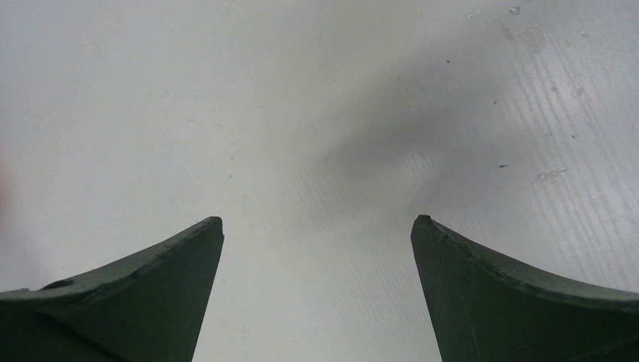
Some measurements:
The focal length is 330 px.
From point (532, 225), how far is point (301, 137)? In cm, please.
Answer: 16.6 cm.
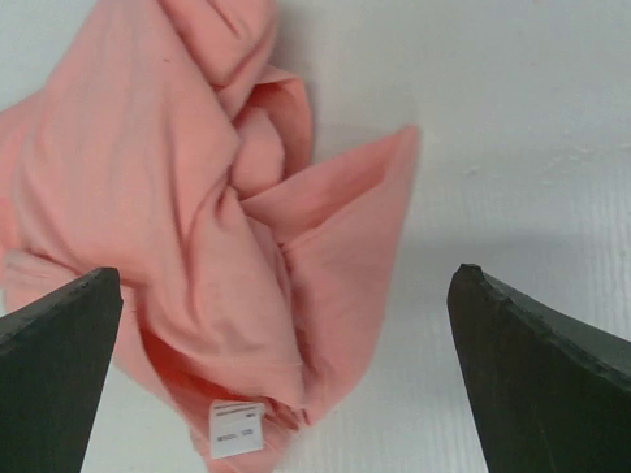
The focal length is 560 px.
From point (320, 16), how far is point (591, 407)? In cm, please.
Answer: 26.0 cm.
